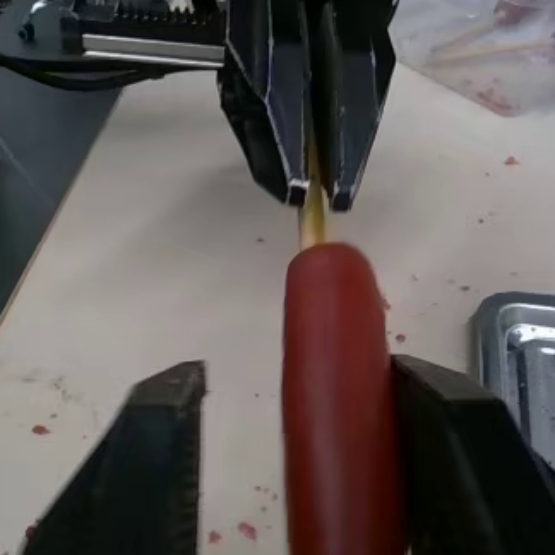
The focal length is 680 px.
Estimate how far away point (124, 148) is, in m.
0.348
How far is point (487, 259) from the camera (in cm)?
27.8
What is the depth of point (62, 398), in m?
0.232
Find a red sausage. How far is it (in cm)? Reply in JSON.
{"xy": [345, 499], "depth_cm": 8.0}
